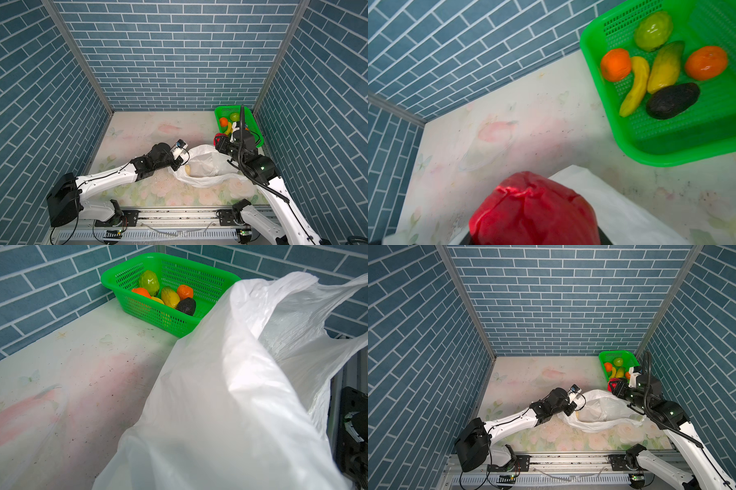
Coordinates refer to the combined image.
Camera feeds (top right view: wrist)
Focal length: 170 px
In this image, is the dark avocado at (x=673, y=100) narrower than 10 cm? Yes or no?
yes

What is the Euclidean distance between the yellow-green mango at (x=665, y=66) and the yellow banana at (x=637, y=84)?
Roughly 5.7 cm in a straight line.

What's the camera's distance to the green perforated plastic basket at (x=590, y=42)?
The depth is 43.4 cm.

